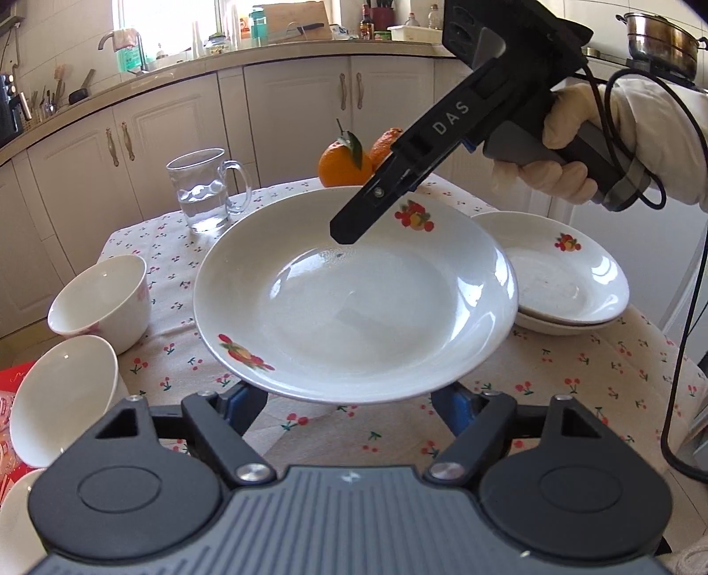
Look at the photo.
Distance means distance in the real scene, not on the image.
Query: How distant is point (98, 354) from point (577, 274)?
Result: 42.3 cm
Query: Which sits in front relative to the camera, point (577, 274) or point (98, 354)?
Result: point (98, 354)
Query: Give me the range from the camera to point (241, 319).
Result: 16.2 cm
